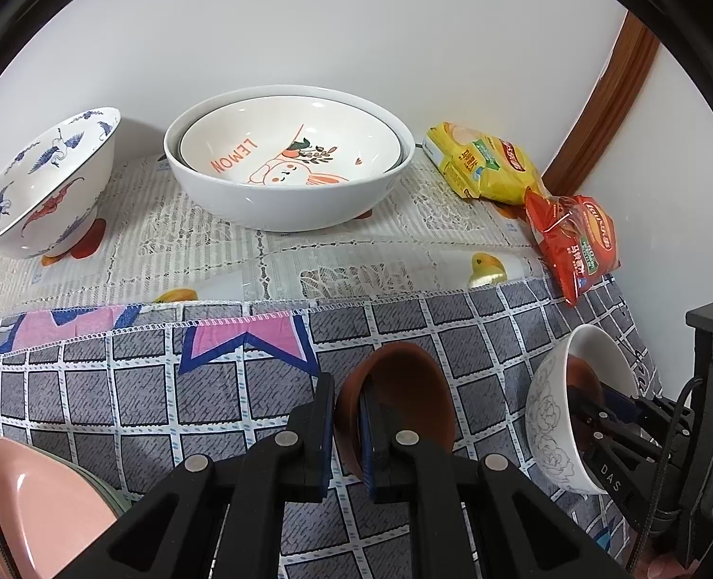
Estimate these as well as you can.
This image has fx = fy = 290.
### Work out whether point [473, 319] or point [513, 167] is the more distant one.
Point [513, 167]

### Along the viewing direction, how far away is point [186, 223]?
20.1 cm

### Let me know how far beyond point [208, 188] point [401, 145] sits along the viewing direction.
7.2 cm

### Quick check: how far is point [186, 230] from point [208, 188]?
7.3 cm

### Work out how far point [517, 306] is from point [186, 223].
28.2 cm

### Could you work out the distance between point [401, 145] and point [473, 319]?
14.8 cm

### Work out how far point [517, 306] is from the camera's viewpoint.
22.3 cm

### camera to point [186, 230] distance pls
19.7 cm

